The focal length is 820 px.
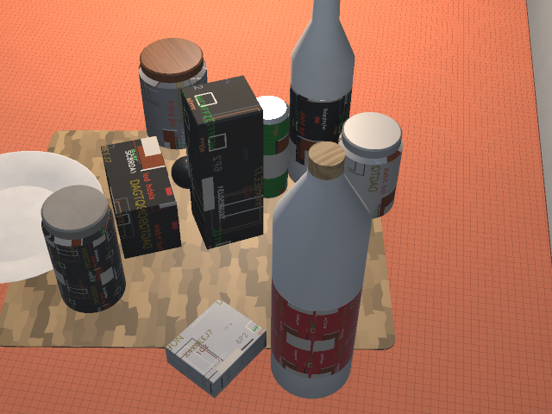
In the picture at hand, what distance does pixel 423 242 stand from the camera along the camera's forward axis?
1.019 m

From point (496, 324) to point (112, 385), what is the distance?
1.427 feet

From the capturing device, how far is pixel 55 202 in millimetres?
860

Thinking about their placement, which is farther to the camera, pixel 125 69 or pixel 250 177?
pixel 125 69

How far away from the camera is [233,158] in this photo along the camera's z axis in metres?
0.910

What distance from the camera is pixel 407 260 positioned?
0.999 metres

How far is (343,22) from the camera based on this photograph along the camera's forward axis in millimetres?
1351

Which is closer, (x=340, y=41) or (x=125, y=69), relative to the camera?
(x=340, y=41)

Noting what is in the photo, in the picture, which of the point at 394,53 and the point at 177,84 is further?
the point at 394,53

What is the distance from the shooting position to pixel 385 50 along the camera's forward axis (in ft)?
4.262

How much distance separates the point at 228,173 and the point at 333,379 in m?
0.257

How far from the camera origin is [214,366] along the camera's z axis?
33.59 inches

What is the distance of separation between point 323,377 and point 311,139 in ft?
1.035

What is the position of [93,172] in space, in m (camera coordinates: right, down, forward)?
(-0.245, -0.047, 1.096)

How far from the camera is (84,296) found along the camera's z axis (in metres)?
0.906

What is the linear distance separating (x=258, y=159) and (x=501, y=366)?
1.161 feet

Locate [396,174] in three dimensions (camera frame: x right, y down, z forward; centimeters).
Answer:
(14.8, -4.0, 100.2)
